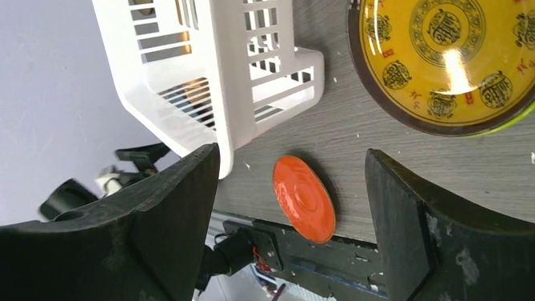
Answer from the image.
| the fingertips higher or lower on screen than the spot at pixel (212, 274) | higher |
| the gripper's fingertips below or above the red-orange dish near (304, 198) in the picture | above |
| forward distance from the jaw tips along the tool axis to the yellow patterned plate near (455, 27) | 111 mm |
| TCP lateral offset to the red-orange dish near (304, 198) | right: 12 mm |
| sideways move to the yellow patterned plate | right: 110 mm |
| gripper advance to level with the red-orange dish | 122 mm |
